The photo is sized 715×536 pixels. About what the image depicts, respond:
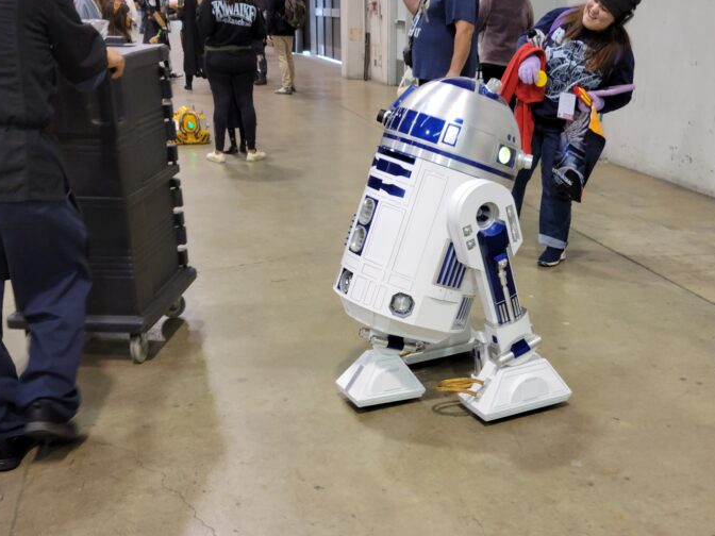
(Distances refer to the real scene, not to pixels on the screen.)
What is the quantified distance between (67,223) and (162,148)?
99 cm

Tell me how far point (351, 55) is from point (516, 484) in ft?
37.8

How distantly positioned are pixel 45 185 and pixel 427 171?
108 centimetres

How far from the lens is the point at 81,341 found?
234 centimetres

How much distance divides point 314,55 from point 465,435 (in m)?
16.5

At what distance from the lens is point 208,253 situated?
167 inches

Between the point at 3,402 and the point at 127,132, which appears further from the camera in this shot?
the point at 127,132

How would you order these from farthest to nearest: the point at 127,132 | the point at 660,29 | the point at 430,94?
the point at 660,29, the point at 127,132, the point at 430,94

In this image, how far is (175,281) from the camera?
328 centimetres

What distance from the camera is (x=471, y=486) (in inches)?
85.1

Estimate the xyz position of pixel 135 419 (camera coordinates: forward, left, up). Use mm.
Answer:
(2563, 735, -506)

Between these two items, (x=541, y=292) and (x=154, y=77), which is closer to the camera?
(x=154, y=77)

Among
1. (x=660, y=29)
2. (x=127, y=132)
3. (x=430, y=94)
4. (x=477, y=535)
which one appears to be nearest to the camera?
(x=477, y=535)

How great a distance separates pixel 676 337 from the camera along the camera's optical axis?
10.3 ft

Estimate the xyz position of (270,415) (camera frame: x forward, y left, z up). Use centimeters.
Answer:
(257, 29, -50)

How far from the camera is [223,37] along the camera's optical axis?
19.6ft

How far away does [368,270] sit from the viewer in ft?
7.88

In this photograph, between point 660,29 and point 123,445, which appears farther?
point 660,29

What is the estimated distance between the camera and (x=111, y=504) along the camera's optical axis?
211 centimetres

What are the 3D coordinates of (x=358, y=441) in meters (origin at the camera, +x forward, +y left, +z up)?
(2.40, 0.00, -0.55)

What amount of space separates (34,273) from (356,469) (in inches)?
42.8

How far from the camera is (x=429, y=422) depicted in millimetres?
2515

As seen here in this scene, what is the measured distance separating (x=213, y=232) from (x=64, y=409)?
239 cm
